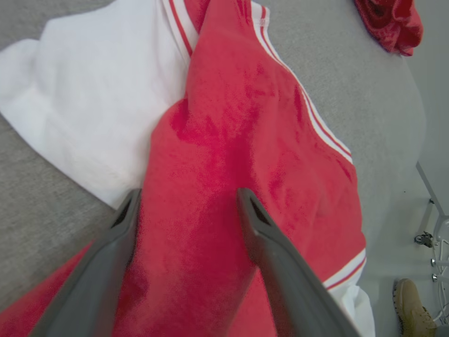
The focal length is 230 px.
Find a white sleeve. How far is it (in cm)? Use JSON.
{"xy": [83, 108], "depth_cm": 11.1}
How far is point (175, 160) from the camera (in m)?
0.110
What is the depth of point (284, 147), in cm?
14.5
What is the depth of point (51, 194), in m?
0.097
